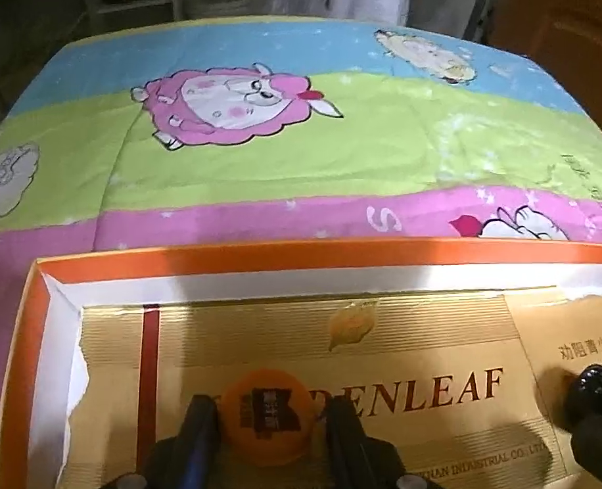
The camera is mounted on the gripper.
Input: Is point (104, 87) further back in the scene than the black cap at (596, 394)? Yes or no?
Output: Yes
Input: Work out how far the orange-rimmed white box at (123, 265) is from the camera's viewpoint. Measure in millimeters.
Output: 126
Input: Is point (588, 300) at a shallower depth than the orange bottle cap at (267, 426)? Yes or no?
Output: No
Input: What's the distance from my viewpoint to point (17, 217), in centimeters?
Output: 17.2
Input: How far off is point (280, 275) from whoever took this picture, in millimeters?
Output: 140
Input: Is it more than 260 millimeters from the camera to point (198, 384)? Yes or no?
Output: No
